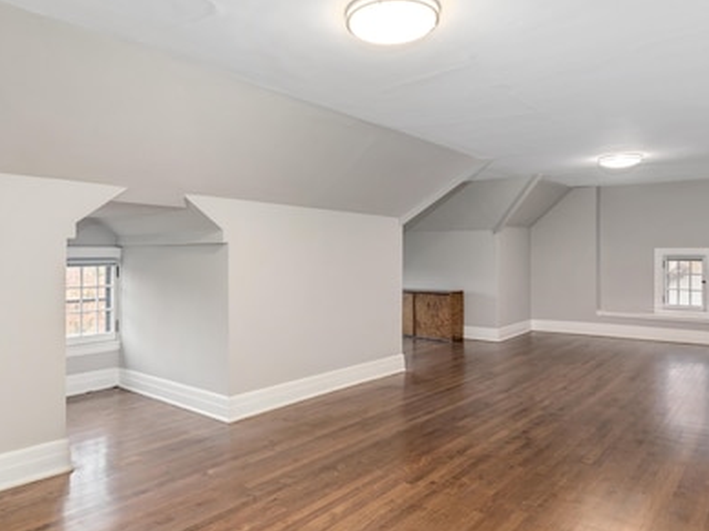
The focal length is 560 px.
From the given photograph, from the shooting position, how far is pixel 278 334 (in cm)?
486

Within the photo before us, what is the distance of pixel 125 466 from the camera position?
347 cm

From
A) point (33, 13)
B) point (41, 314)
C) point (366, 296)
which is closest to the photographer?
point (33, 13)

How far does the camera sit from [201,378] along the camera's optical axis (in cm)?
467

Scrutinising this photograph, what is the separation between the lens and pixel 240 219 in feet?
14.7

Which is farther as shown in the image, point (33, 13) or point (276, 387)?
point (276, 387)

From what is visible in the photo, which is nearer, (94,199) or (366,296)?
(94,199)

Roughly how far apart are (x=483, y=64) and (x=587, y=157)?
3482 millimetres

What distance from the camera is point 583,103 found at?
3893mm

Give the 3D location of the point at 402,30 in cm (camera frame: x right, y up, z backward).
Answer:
(19, 98, -231)

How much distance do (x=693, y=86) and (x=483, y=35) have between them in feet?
5.70

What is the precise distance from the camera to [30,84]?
2636 millimetres

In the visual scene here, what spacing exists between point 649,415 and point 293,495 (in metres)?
3.25

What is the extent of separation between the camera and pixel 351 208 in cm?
554

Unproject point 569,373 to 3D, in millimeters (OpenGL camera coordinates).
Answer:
(2362, -1193, -6384)

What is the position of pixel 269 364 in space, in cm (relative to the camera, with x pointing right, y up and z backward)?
(-74, -85, -478)

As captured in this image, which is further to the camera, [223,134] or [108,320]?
[108,320]

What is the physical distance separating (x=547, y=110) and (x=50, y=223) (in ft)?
11.3

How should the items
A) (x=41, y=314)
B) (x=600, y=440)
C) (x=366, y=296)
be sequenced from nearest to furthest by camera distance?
(x=41, y=314)
(x=600, y=440)
(x=366, y=296)

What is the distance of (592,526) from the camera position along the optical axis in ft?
9.37

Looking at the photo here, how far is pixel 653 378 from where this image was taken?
614 cm

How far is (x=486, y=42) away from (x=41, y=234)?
9.08ft

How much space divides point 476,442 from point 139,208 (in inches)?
119
